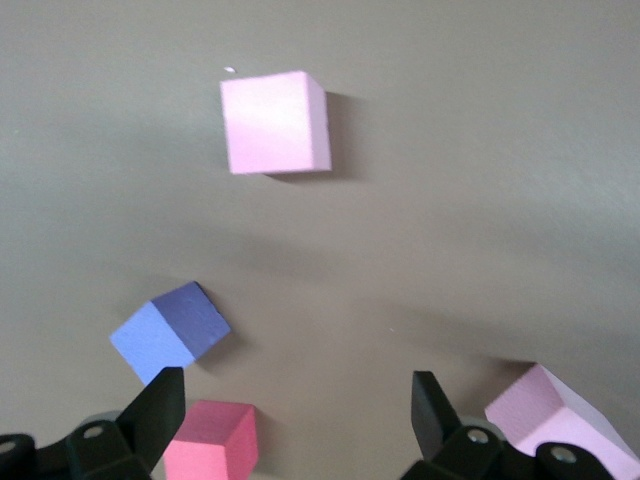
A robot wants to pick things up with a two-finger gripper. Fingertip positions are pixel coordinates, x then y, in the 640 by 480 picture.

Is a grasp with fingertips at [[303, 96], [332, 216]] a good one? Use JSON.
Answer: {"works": false, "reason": "finger_hits_object"}

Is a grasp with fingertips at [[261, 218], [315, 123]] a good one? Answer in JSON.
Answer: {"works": false, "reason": "finger_hits_object"}

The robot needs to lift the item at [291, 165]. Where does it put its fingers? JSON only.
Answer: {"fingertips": [[265, 185], [307, 70]]}

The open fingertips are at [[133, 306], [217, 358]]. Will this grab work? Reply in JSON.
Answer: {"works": true}

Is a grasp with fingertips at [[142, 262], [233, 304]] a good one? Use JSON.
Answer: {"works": false, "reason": "slips"}

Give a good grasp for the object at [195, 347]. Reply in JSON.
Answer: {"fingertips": [[138, 295], [204, 365]]}

